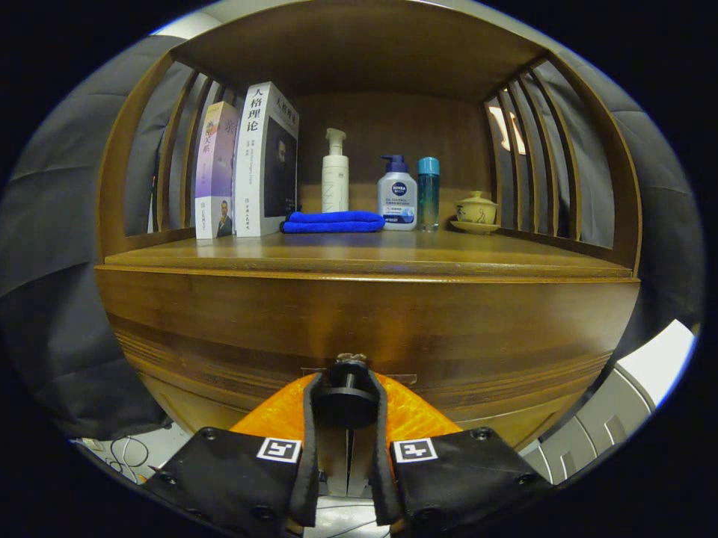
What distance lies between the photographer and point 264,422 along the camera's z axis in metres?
0.08

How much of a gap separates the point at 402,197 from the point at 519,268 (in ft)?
0.86

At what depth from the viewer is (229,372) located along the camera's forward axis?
161 millimetres

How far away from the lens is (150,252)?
0.584 ft

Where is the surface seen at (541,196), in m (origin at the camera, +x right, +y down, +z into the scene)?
(0.285, -0.132, 0.286)

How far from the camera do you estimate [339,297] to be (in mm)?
139

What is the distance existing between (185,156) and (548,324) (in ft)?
1.61

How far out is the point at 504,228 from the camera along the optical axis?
0.41 metres

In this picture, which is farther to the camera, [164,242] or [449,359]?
[164,242]

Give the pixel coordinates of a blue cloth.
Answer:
(333,221)

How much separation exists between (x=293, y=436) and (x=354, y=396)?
42mm

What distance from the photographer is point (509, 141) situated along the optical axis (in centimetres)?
33.1

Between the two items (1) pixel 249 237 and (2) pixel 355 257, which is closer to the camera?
(2) pixel 355 257

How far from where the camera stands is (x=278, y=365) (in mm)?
154

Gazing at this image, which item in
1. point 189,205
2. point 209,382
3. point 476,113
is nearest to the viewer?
point 209,382

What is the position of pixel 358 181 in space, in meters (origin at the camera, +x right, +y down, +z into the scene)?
(0.000, -0.202, 0.468)

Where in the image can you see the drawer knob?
(345,373)

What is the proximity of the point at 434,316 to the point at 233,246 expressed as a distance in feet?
0.57

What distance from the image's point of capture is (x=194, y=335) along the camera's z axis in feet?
0.51

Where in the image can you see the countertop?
(464, 258)
